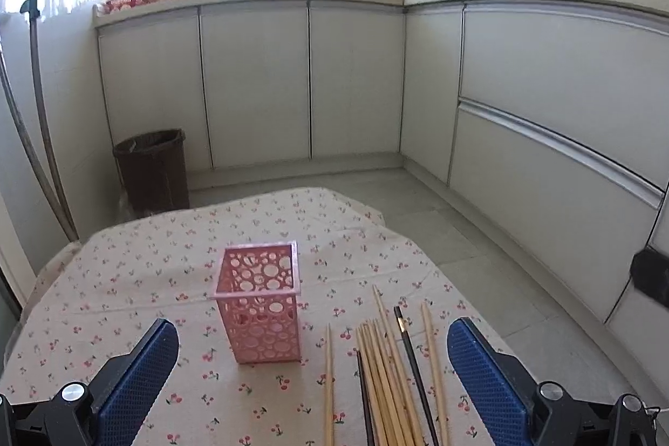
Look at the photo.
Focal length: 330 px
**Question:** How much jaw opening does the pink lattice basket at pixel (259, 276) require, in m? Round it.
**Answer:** 0.07 metres.

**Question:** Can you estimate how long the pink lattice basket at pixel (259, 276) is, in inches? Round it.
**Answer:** 5 inches.

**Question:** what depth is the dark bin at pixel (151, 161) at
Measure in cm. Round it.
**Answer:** 93 centimetres.

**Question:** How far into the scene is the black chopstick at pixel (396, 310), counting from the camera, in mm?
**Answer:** 381 millimetres.

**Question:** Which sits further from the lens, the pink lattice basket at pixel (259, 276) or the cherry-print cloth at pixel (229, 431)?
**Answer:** The pink lattice basket.

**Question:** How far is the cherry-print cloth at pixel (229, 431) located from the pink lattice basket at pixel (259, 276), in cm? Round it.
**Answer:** 16 centimetres.

